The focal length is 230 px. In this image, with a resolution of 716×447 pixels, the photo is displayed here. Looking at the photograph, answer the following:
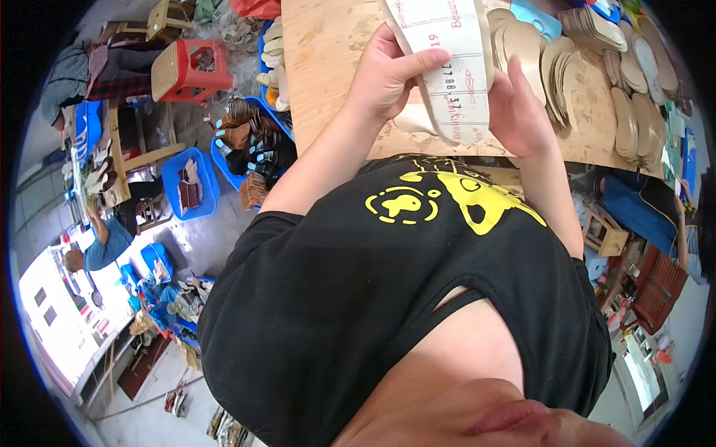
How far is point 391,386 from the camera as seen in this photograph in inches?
4.86

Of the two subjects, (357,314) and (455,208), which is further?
(455,208)

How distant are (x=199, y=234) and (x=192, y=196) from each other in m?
0.553

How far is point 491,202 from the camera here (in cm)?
18.8

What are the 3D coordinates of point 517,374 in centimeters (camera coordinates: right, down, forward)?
(11.6, 11.3, 11.9)

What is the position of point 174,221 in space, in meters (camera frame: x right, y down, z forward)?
(-2.098, -0.054, 1.861)

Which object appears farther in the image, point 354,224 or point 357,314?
point 354,224

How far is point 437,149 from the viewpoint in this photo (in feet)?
1.901

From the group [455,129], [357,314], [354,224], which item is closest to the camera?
[357,314]

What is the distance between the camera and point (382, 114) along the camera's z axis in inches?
8.99

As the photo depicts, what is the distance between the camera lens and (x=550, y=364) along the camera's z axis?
0.369 ft

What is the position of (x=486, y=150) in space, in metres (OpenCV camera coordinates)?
(0.342, -0.214, 0.566)

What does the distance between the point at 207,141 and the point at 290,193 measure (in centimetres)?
170.8

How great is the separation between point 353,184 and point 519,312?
7.49 inches

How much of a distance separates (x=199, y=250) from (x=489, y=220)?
105.32 inches

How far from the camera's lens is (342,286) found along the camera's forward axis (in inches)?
5.80

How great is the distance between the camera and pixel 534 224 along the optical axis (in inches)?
6.88

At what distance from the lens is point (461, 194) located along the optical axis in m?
0.201

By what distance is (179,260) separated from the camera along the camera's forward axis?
219.1 cm

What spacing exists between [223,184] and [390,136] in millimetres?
1569

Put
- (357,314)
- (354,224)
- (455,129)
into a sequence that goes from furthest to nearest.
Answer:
(455,129), (354,224), (357,314)

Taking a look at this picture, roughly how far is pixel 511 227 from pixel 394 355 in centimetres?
14.1
